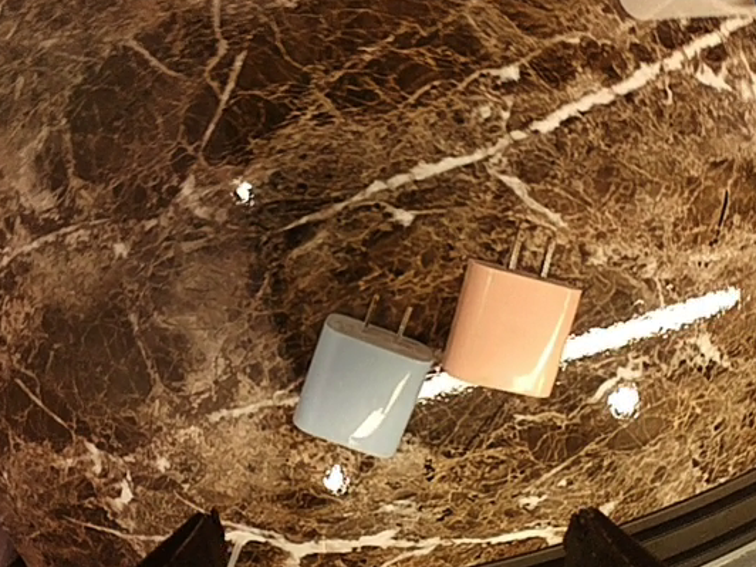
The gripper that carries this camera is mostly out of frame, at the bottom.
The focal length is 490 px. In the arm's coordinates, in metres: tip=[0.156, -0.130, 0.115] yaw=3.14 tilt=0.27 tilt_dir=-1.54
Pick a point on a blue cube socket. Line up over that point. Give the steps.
Blue cube socket: pixel (368, 371)
Spot straight below the gripper: (402, 402)
Gap right in the picture ≈ -0.011 m
Gap up in the picture ≈ 0.012 m
Picture right, in the arm's axes = (cos(yaw), sin(yaw)) = (cos(3.14), sin(3.14)) = (-1.000, 0.002)
Picture up, in the arm's axes = (-sin(yaw), cos(yaw)) = (-0.002, -1.000)
Move = gap right × picture right + gap up × picture up = -0.011 × (-1.000, 0.002) + 0.012 × (-0.002, -1.000) = (0.011, -0.012) m
New position = tip + move = (0.156, -0.130) + (0.011, -0.012) = (0.167, -0.142) m
Length of the move = √(0.011² + (-0.012)²) = 0.016 m
Lined up already (within 0.02 m)? 0.016 < 0.02, so yes
